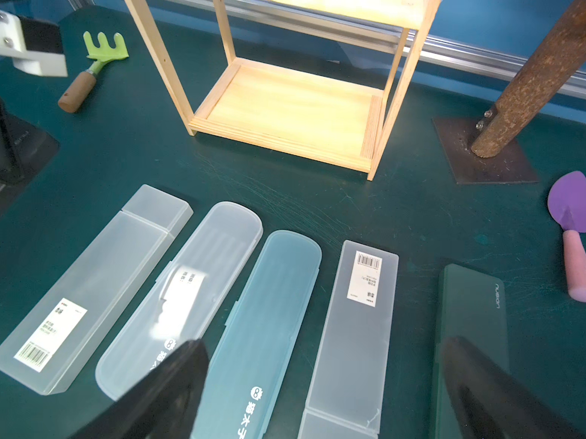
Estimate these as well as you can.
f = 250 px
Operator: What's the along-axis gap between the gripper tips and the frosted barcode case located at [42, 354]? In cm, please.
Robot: 10.4 cm
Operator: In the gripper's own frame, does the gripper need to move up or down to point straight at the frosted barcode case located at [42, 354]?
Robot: Down
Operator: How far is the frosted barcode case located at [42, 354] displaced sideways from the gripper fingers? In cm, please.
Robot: Left by 28.0 cm
